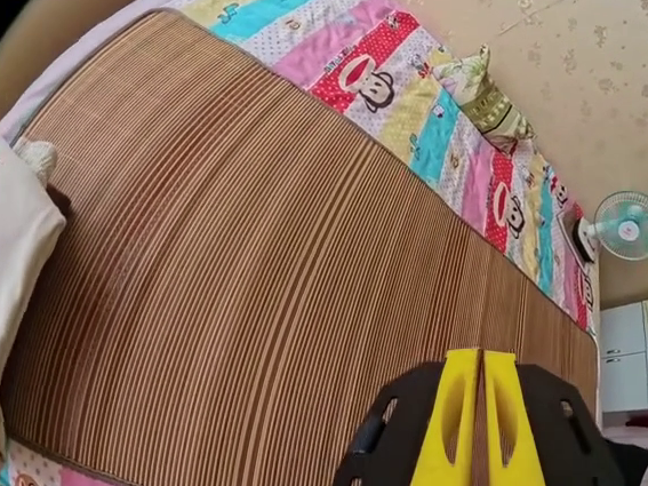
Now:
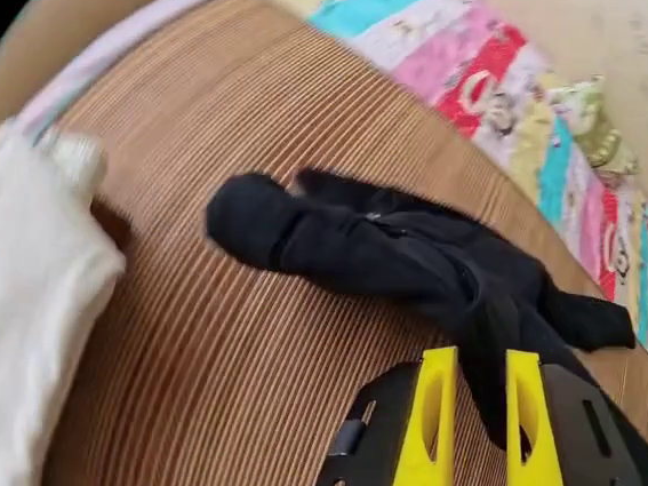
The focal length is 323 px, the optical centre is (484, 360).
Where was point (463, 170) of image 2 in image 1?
[330, 140]
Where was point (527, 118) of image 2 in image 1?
[408, 92]
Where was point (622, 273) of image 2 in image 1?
[515, 228]
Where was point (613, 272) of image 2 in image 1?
[504, 227]
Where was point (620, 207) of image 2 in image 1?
[515, 169]
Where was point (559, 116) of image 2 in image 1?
[445, 89]
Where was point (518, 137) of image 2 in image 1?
[395, 109]
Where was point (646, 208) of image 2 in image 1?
[548, 171]
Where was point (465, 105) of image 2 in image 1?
[341, 86]
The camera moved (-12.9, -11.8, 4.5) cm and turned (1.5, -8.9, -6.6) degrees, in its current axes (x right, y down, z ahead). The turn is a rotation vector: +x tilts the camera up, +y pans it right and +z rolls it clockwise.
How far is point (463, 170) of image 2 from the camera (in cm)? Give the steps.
In image 1: (330, 140)
Lens distortion: too large to triangulate
Depth ≈ 53.4 cm
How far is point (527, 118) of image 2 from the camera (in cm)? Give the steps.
In image 1: (408, 92)
Lens distortion: too large to triangulate
Depth ≈ 70.6 cm
